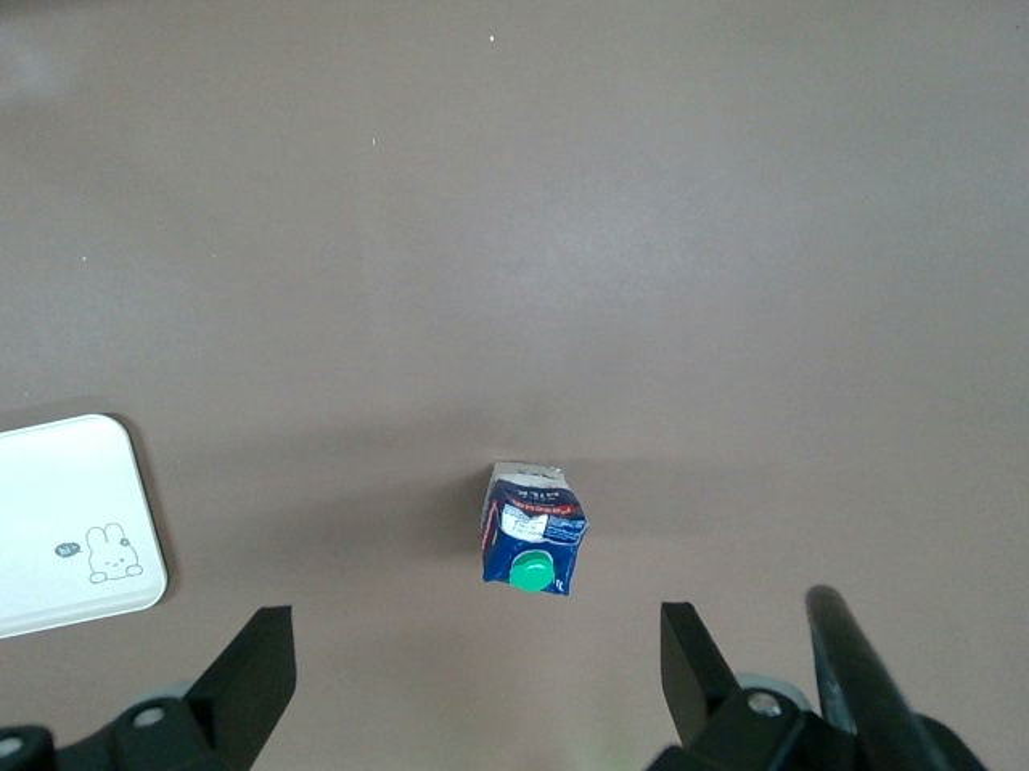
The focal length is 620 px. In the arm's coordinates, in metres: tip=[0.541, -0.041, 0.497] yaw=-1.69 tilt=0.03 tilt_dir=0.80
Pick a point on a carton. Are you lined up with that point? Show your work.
Carton: pixel (532, 527)
Spot straight below the gripper: (514, 397)
Gap right in the picture ≈ 0.017 m
Gap up in the picture ≈ -0.076 m
Picture right, in the arm's axes = (cos(yaw), sin(yaw)) = (cos(-1.69), sin(-1.69)) = (-0.119, -0.993)
Picture up, in the arm's axes = (-sin(yaw), cos(yaw)) = (0.993, -0.119)
Move = gap right * picture right + gap up * picture up = 0.017 * (-0.119, -0.993) + (-0.076) * (0.993, -0.119) = (-0.077, -0.008) m
New position = tip + move = (0.541, -0.041) + (-0.077, -0.008) = (0.464, -0.049) m
Distance to move = sqrt((-0.077)^2 + (-0.008)^2) = 0.077 m
Lined up (within 0.02 m)? 0.077 >= 0.02, so no
